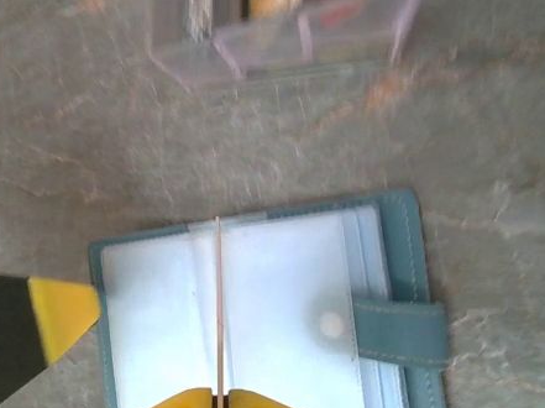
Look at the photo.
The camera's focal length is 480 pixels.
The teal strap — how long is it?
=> 3 cm
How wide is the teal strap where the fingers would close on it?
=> 2 cm
